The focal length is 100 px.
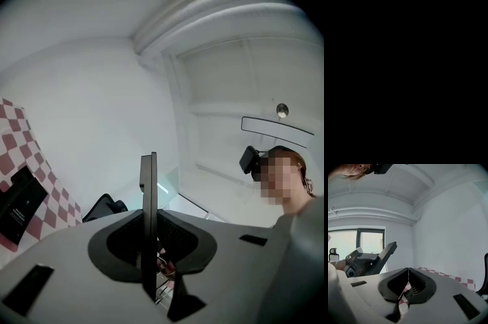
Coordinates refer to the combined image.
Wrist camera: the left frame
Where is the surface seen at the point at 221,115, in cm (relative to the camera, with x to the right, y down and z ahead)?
(100.8, -77.2, 141.5)

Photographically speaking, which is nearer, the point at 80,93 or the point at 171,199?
the point at 80,93

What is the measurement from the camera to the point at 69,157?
762 millimetres

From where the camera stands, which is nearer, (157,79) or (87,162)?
(87,162)

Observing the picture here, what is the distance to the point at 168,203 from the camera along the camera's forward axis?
2.106 meters

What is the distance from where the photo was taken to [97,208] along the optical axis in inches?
31.59

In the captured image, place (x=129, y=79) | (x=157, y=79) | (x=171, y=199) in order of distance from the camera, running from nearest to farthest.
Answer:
(x=129, y=79), (x=157, y=79), (x=171, y=199)

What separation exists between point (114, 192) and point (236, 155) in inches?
85.54

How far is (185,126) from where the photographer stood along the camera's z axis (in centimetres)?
175.0

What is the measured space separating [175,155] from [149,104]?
0.981m

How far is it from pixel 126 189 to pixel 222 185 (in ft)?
6.393

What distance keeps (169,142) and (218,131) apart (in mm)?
904

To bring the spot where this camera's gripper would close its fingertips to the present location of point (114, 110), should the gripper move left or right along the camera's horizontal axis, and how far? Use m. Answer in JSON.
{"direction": "left", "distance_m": 0.527}

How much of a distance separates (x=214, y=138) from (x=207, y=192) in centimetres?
120.5

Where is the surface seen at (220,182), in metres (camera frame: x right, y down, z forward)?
(1.297, 0.459, 1.952)

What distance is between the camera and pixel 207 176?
2.244 m

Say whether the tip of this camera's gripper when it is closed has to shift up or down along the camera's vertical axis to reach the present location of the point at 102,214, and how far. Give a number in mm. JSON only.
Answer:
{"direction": "down", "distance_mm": 529}

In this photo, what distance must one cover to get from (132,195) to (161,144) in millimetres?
959

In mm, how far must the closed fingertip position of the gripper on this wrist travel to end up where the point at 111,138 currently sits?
1135

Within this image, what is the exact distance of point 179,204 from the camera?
2.193 meters

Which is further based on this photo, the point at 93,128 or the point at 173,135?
the point at 173,135

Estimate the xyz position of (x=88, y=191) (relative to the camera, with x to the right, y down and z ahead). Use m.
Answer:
(-0.959, 0.393, 1.003)

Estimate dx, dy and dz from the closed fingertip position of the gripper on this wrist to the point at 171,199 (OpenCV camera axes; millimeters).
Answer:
(232, 820, 2031)

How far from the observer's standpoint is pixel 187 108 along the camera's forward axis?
164.7 centimetres

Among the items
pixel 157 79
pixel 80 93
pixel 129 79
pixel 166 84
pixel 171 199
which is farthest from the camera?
pixel 171 199

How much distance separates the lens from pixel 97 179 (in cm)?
105.1

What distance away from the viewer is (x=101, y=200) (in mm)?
845
